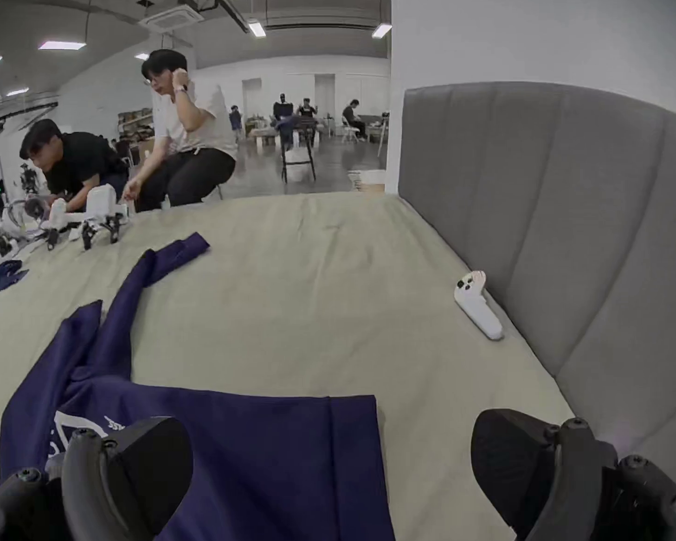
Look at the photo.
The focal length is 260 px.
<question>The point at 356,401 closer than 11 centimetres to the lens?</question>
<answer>no</answer>
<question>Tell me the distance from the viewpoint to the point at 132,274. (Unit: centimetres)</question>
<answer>42.1 centimetres</answer>
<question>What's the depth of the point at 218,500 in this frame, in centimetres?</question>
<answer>15.4 centimetres</answer>
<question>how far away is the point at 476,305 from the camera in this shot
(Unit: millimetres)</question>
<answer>373 millimetres</answer>
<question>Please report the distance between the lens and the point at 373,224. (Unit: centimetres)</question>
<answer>68.1 centimetres</answer>
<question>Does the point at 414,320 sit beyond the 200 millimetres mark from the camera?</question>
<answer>yes</answer>
